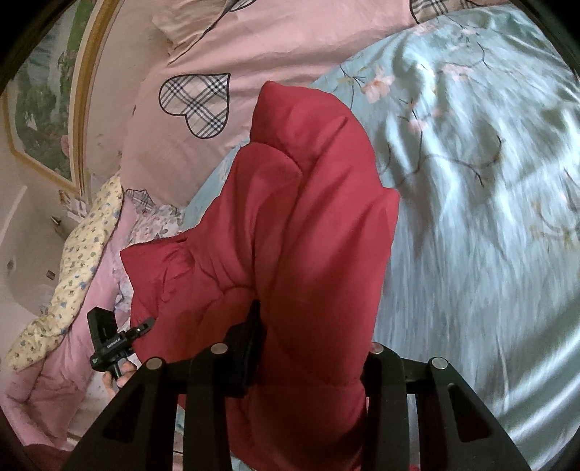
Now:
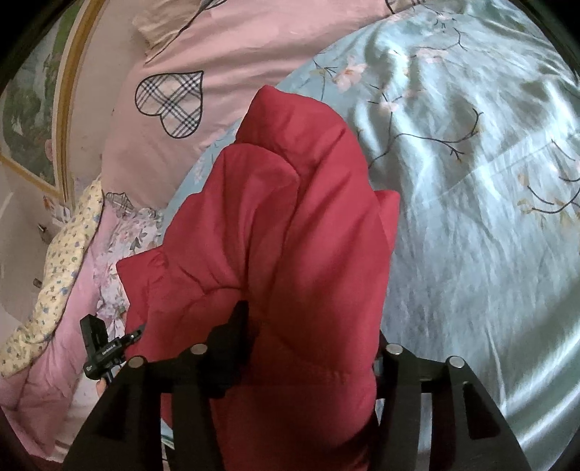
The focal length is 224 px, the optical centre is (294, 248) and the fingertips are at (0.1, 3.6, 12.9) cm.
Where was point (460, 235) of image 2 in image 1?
[479, 254]
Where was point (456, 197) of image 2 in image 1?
[478, 220]
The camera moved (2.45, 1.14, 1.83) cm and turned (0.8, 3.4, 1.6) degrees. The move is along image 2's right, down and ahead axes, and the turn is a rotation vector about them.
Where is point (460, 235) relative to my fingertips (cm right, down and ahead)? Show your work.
In image 1: (479, 254)
Lens distortion: too large to triangulate
Estimated depth ≈ 11.5 cm
Right of the camera ≈ 10.8 cm
Down from the camera ≈ -0.8 cm
Offset = (right, down, depth) − fingertips = (10.8, -0.8, 11.5) − (0.1, 3.6, 12.9) = (10.7, -4.4, -1.4) cm
Between the fingers? no
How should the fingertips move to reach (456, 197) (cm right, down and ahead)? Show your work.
In image 1: (478, 220)
Lens distortion: noticeable, but triangulation still works here
Without the rotation = (478, 220) rotated by (-0.8, -3.4, -1.6) degrees = (456, 220)
Parallax in y = 220 − 197 = 23 px
Pixels from centre = 220 − 248 = -28 px
Depth = (focal length × move down − pixels from centre × move ahead) ÷ parallax = (224 × 1.14 − (-28) × 1.83) ÷ 23 = (255.36 − (-51.24)) ÷ 23 = 306.6 ÷ 23 = 13.3 cm
Right of the camera ≈ 12.2 cm
Down from the camera ≈ -3.8 cm
Offset = (right, down, depth) − fingertips = (12.2, -3.8, 13.3) − (0.1, 3.6, 12.9) = (12.1, -7.4, 0.4) cm
Between the fingers? no
